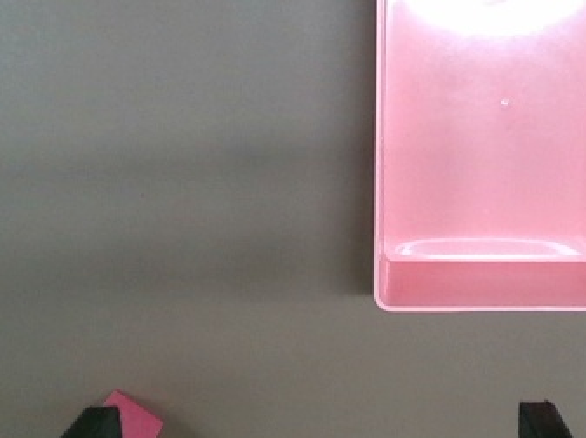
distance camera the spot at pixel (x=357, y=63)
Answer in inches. 23.6 inches
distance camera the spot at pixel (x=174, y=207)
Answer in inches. 25.7 inches
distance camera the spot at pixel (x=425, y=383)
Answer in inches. 26.6 inches
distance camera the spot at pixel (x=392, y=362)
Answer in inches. 26.5 inches
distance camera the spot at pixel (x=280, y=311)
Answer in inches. 26.4 inches
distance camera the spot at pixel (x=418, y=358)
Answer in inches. 26.3 inches
